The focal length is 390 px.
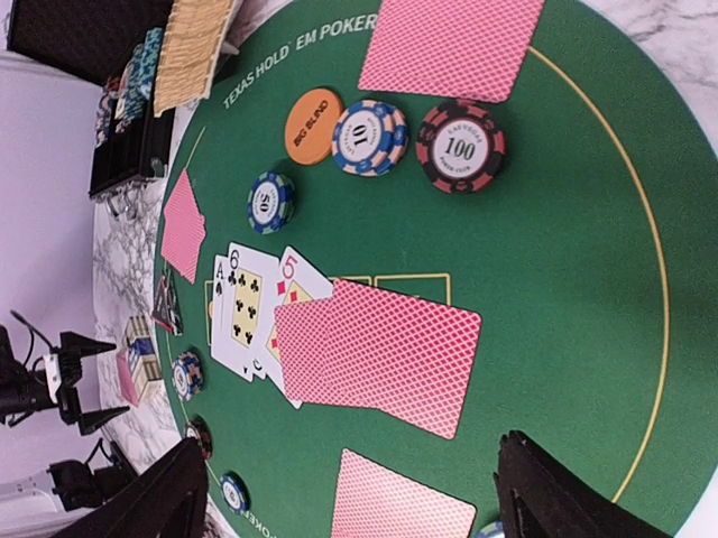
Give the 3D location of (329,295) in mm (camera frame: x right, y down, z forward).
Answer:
(-12, 17, 221)

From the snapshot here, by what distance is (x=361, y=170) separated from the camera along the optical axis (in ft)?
0.636

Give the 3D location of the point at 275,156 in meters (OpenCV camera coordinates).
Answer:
(-0.051, -0.075, 0.255)

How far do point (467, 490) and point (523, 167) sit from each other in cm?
15.3

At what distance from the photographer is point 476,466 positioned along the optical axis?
160mm

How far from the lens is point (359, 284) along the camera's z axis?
20.7cm

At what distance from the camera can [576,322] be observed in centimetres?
13.5

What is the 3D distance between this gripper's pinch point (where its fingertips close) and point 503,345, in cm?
9.1

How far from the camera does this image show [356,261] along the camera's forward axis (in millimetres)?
209

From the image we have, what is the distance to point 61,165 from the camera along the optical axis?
61.2cm

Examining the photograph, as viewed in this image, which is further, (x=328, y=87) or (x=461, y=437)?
(x=328, y=87)

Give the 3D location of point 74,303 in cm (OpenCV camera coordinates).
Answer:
(-57.0, 7.7, 66.0)

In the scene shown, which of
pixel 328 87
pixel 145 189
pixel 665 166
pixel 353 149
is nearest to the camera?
pixel 665 166

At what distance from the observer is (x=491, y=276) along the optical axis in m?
0.159

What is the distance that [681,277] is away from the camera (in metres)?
0.107

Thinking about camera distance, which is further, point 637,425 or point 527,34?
point 527,34

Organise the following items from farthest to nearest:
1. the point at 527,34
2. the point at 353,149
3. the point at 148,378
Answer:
the point at 148,378 → the point at 353,149 → the point at 527,34

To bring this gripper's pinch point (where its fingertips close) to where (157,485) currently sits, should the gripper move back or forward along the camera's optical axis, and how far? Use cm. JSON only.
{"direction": "back", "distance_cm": 2.6}

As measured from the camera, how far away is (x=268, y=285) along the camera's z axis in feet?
0.845

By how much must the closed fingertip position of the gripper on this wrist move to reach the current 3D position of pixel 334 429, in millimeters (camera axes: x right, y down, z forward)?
(-10, 47, 126)

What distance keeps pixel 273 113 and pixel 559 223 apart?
20.5cm

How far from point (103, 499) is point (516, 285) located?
719 mm

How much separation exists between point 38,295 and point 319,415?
2.320 feet

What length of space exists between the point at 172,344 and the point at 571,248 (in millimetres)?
372

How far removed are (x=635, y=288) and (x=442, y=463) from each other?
0.121 m

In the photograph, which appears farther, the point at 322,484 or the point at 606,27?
the point at 322,484

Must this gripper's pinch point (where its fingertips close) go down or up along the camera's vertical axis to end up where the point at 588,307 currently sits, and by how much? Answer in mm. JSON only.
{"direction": "up", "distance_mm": 35}
